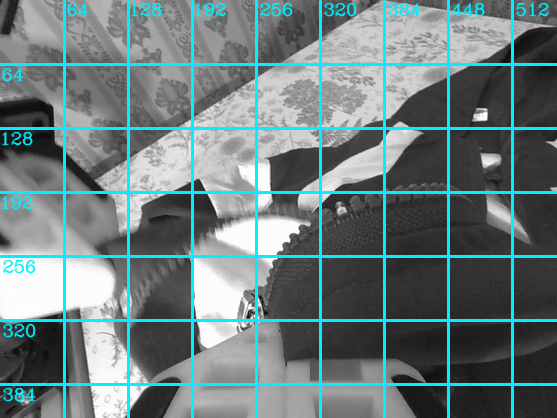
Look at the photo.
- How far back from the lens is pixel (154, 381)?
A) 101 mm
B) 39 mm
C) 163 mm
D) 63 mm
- D) 63 mm
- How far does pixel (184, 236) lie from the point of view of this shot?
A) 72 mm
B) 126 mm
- B) 126 mm
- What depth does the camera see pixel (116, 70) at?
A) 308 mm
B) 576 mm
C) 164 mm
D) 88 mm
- B) 576 mm
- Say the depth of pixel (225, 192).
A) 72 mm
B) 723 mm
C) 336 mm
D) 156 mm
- C) 336 mm
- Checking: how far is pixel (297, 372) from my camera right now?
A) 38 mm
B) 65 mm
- B) 65 mm
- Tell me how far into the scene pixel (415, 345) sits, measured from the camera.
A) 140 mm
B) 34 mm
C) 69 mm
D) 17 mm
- C) 69 mm
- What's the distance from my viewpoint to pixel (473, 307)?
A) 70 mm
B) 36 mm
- A) 70 mm
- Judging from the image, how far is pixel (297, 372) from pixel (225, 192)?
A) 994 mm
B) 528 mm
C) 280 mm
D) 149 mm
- C) 280 mm
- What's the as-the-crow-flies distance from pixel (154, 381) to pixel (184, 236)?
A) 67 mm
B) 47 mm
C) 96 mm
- A) 67 mm
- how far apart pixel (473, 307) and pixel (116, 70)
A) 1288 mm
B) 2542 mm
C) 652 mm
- C) 652 mm
